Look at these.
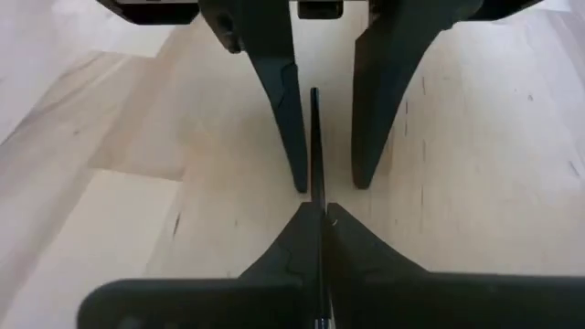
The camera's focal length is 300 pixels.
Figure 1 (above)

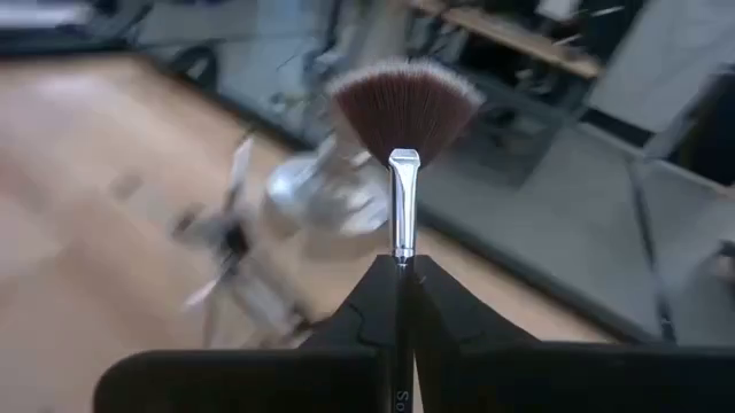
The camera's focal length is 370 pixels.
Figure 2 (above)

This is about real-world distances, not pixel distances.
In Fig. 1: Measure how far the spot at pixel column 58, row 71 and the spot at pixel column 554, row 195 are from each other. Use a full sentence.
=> The straight-line distance between the spot at pixel column 58, row 71 and the spot at pixel column 554, row 195 is 10.4 in.
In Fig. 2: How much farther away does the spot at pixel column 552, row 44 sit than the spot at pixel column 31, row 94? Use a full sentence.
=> Depth-wise, the spot at pixel column 552, row 44 exceeds the spot at pixel column 31, row 94 by 74.8 in.
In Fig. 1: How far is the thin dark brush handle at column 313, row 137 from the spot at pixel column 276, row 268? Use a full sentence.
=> The segment joining the thin dark brush handle at column 313, row 137 and the spot at pixel column 276, row 268 has a length of 3.7 in.
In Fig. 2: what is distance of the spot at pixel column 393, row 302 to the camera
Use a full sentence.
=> The spot at pixel column 393, row 302 lies at roughly 3.0 in from the camera.
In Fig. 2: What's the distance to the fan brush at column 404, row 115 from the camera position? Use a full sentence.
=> The distance from the camera to the fan brush at column 404, row 115 comes out to 4.3 in.
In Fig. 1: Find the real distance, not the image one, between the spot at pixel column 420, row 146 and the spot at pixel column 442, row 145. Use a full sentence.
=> The distance of the spot at pixel column 420, row 146 from the spot at pixel column 442, row 145 is about 0.5 in.
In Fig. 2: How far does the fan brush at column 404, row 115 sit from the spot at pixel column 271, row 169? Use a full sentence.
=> Between the spot at pixel column 271, row 169 and the fan brush at column 404, row 115, the distance is 13.4 in.
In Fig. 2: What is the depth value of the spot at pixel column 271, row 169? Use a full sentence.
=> The estimated depth of the spot at pixel column 271, row 169 from the camera is 16.8 in.
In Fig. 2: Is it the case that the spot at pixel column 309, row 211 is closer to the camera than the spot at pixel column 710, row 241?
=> yes
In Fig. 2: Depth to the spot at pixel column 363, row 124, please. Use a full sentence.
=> The distance from the camera to the spot at pixel column 363, row 124 comes out to 4.3 in.
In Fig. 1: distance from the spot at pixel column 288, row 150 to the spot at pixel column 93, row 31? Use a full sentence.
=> The vector from the spot at pixel column 288, row 150 to the spot at pixel column 93, row 31 has a length of 6.7 in.
